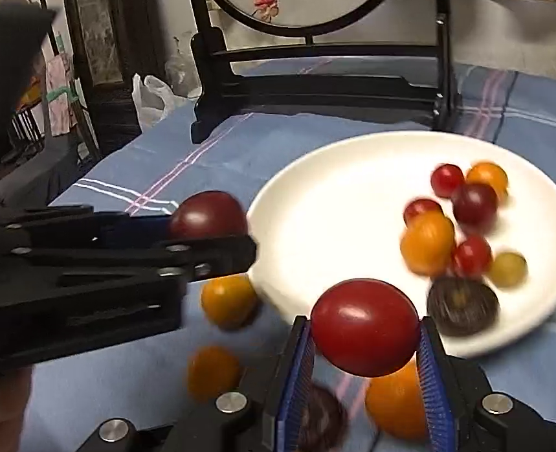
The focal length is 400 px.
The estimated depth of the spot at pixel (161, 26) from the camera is 1560 mm.
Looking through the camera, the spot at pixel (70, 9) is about 1514 mm away.
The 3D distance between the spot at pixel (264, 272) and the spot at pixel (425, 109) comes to 289 mm.
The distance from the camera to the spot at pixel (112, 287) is 105 mm.
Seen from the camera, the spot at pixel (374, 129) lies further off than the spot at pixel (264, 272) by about 190 mm.
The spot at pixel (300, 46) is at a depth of 465 mm.
